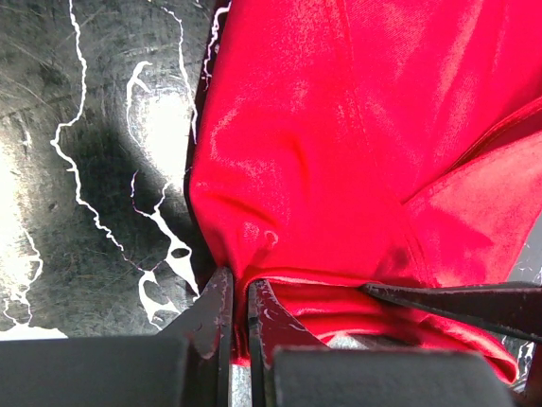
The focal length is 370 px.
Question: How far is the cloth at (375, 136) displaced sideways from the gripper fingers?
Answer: 0.057 m right

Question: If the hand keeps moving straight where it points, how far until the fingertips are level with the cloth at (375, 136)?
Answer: 0.055 m

